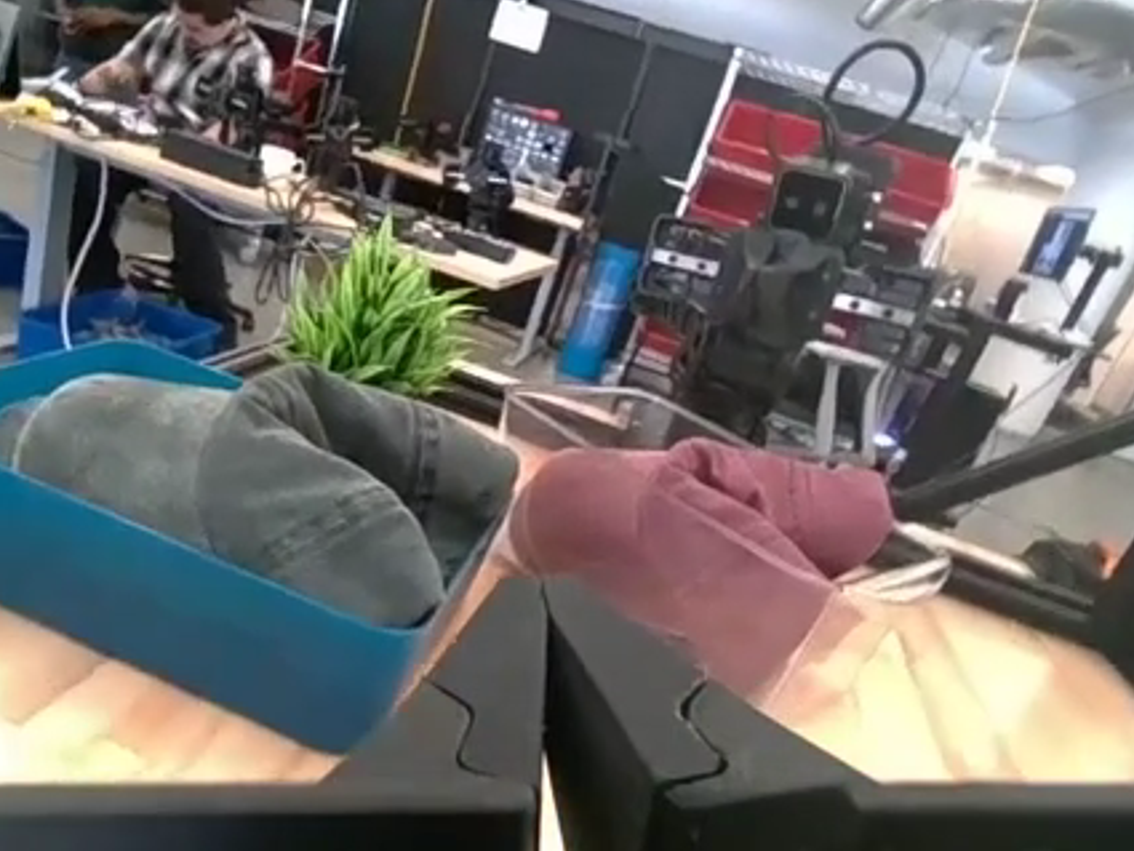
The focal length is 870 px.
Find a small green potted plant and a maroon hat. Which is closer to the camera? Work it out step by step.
Small green potted plant: at (369, 318), depth ≈ 49.3 cm
Maroon hat: at (708, 529), depth ≈ 41.4 cm
Comparison: 41.4 < 49.3
Closer to the camera: maroon hat
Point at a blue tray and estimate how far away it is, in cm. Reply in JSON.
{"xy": [276, 657], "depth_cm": 33.2}
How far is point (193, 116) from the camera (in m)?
2.561
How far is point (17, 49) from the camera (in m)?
2.500
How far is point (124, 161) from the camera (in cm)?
231.3
